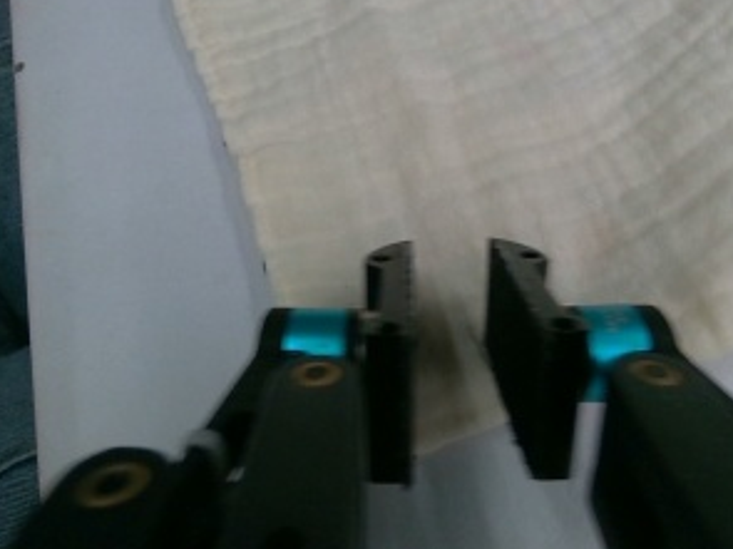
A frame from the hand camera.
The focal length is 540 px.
Okay, point [567, 475] versus point [562, 40]: which one's closer to the camera? Answer in a sentence.

From the camera's viewpoint, the closer of point [567, 475] and point [562, 40] is point [567, 475].

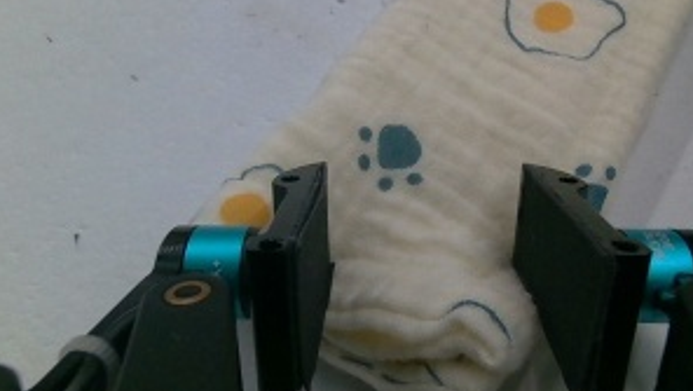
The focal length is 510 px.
Okay, point [78, 76] versus point [352, 277]: which one's closer to the camera? Answer in a sentence.

From the camera's viewpoint, the closer of point [78, 76] and point [352, 277] is point [352, 277].

